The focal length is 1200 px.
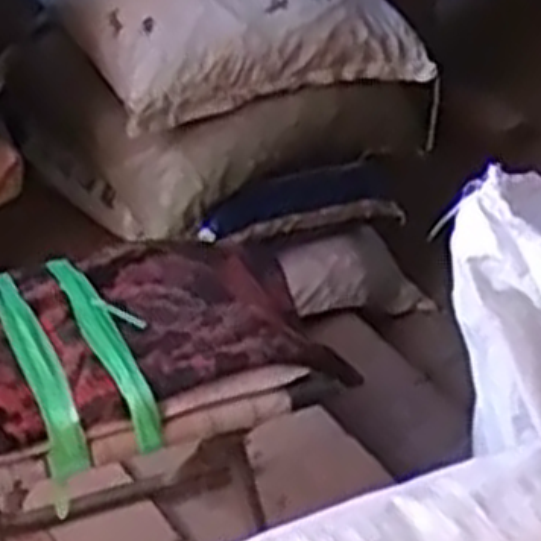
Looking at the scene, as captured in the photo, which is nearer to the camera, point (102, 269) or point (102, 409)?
point (102, 409)

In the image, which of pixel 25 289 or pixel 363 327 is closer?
pixel 25 289

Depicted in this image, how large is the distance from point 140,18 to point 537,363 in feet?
3.127

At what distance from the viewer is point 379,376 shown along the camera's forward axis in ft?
6.401

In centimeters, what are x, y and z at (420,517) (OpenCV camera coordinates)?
(9.0, 14.9, 71.2)

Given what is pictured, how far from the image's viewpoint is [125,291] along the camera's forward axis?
43.89 inches

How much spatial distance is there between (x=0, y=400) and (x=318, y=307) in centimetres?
96.2

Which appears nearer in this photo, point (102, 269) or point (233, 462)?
point (102, 269)

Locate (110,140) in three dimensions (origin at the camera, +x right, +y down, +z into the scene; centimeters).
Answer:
(-23.9, -19.3, 184.5)

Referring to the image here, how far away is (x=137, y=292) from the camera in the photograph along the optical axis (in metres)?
1.113

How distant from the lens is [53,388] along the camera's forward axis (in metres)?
0.996

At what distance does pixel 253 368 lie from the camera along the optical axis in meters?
1.009

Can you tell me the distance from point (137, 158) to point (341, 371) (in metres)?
0.688

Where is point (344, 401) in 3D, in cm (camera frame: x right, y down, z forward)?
(11.8, 21.1, 192.4)

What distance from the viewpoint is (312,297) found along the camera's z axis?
1856 mm

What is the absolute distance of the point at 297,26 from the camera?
1736 mm

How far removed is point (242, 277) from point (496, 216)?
1.181 feet

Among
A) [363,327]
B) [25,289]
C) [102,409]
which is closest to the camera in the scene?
[102,409]

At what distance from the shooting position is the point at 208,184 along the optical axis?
170.6cm

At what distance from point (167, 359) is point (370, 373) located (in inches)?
37.88

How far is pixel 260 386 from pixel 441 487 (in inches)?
11.74

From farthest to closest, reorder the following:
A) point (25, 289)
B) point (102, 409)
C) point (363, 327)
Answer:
point (363, 327) → point (25, 289) → point (102, 409)

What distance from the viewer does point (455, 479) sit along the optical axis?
2.440 ft
